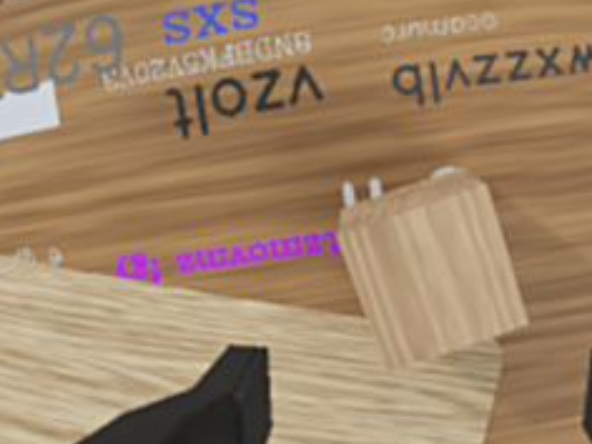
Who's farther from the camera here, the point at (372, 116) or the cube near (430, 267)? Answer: The point at (372, 116)
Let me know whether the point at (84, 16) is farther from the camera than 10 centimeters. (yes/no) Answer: Yes
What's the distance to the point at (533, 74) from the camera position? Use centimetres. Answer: 23.5 centimeters
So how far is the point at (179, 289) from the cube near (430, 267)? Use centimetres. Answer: 11.1 centimeters
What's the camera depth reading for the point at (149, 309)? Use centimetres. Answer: 26.8 centimeters
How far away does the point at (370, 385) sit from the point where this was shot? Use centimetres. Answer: 26.5 centimeters
